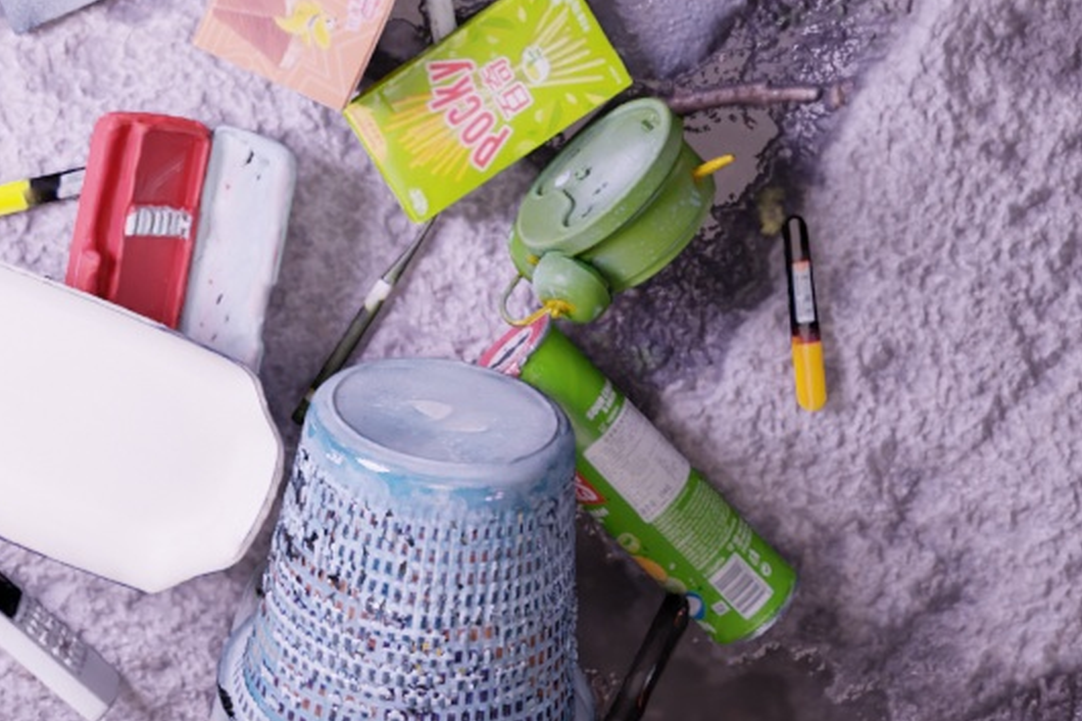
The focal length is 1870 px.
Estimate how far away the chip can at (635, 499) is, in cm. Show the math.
Opposite edges: (496, 339), (770, 626)
True size across the view ≈ 24.6 cm
Size in pixels = sqrt((770 - 496)^2 + (626 - 339)^2) = 397 px
Distance = focal length * true size / size in pixels = 1870 * 24.6 / 397 = 115.9 cm
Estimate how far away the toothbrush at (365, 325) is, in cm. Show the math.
Opposite edges: (435, 215), (298, 423)
True size across the view ≈ 15.5 cm
Size in pixels = sqrt((435 - 298)^2 + (423 - 215)^2) = 249 px
Distance = focal length * true size / size in pixels = 1870 * 15.5 / 249 = 116.4 cm
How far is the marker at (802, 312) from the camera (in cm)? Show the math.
Opposite edges: (793, 214), (814, 411)
True size across the view ≈ 12.3 cm
Size in pixels = sqrt((814 - 793)^2 + (411 - 214)^2) = 198 px
Distance = focal length * true size / size in pixels = 1870 * 12.3 / 198 = 116.2 cm
